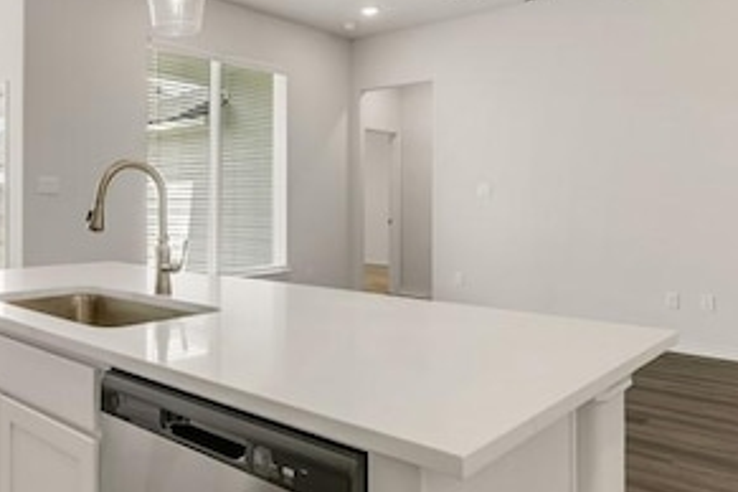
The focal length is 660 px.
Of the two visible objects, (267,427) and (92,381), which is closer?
(267,427)

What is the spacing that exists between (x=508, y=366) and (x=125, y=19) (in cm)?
459

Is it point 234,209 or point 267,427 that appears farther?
point 234,209

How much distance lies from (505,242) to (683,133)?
1.69 meters

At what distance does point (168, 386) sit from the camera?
122 cm

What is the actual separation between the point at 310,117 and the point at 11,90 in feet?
11.0

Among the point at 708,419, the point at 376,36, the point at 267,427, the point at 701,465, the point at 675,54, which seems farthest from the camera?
the point at 376,36

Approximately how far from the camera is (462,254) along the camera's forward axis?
7.04 metres

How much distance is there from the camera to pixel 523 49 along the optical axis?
654 cm

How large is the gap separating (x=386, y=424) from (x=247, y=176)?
5.73m

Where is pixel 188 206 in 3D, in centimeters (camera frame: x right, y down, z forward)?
(-166, -36, 583)

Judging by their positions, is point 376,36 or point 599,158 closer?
point 599,158

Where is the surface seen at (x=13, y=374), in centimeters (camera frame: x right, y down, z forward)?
(-88, 32, 151)

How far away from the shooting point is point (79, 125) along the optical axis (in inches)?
177

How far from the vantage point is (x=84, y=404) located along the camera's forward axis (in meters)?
1.34

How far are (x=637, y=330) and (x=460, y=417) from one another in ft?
2.72

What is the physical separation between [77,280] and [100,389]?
44.7 inches

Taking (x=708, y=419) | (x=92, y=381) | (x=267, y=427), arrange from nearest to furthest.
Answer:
(x=267, y=427) < (x=92, y=381) < (x=708, y=419)

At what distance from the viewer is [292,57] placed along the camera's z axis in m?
6.67

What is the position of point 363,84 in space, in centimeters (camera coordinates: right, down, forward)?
(-12, -182, 753)

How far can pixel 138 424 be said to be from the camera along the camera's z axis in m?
1.24

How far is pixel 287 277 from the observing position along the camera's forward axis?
6861mm

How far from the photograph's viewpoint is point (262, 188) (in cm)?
663
